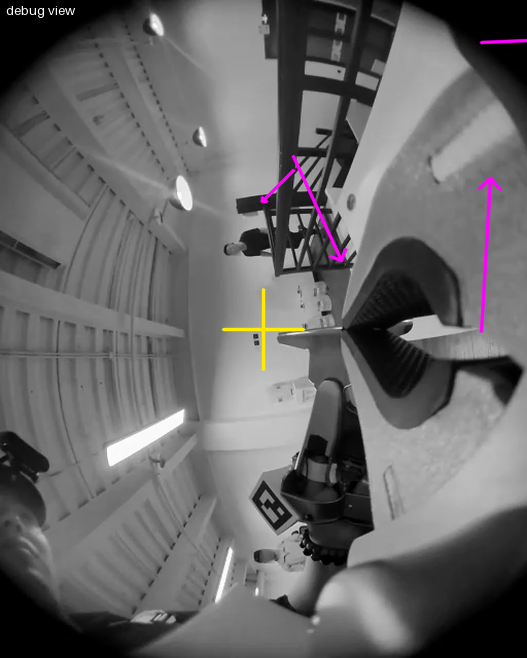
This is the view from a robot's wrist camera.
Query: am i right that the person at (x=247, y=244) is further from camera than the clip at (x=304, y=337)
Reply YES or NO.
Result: YES
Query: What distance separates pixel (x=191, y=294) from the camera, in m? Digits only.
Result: 2.91
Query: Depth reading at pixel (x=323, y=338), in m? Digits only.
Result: 0.19
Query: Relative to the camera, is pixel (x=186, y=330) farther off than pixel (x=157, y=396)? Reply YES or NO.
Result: YES
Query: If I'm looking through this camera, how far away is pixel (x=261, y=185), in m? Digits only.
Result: 3.39
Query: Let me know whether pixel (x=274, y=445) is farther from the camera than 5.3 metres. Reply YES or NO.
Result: NO
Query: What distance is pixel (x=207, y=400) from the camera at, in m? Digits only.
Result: 2.60
